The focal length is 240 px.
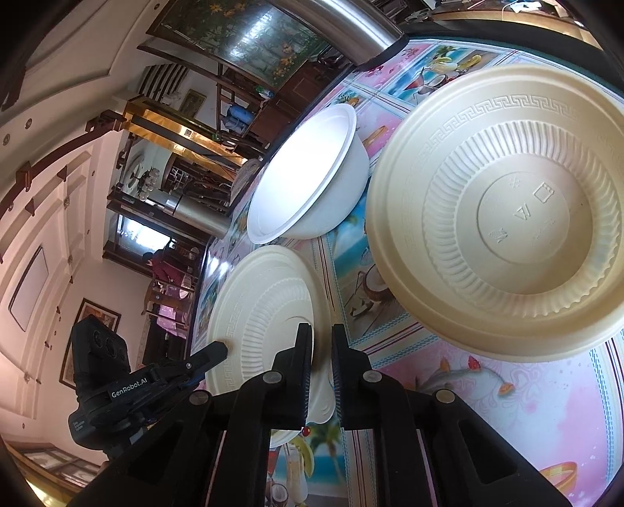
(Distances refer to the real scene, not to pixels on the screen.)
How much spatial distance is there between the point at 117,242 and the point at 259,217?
577.8 centimetres

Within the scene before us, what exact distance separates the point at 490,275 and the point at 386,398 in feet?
0.26

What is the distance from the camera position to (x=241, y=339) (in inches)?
7.88

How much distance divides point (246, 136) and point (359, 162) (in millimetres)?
3208

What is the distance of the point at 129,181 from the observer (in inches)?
163.27

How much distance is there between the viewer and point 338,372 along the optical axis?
0.283ft

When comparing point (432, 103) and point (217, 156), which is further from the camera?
point (217, 156)

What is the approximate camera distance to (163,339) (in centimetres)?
346.9

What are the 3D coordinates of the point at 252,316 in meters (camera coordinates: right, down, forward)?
(-0.058, 0.043, 0.203)

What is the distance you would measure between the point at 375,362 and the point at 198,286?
647mm

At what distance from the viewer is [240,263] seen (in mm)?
191

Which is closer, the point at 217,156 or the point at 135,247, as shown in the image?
the point at 217,156

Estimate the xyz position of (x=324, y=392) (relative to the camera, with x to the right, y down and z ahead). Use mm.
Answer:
(3, 63, 110)

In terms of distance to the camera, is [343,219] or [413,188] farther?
[343,219]

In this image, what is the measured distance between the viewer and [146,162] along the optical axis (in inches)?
176.45

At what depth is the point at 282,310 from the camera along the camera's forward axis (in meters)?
0.19

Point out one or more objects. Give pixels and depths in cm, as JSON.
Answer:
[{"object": "cream bowl", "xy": [507, 210], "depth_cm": 9.5}]

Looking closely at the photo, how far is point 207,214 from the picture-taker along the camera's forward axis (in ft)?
1.85
